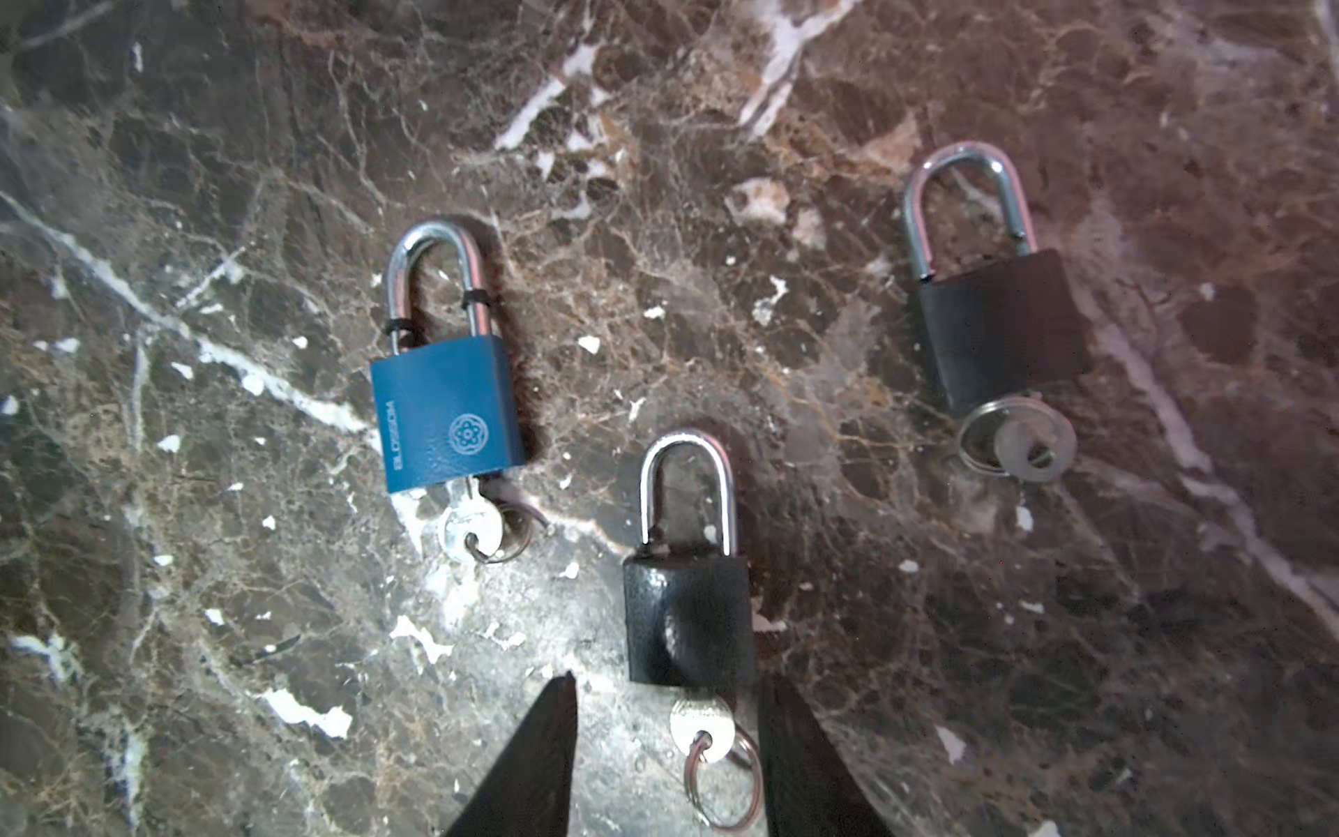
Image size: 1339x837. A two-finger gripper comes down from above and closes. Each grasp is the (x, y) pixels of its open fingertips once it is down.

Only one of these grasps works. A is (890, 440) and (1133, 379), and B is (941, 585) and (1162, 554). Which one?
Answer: A

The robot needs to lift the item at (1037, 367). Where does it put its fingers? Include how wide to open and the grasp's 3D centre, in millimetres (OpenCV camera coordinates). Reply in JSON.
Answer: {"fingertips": [[867, 345], [1100, 280]], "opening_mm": 55, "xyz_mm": [77, -28, 115]}

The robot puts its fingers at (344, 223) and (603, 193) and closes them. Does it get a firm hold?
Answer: No

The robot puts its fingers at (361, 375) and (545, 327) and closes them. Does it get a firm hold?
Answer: Yes

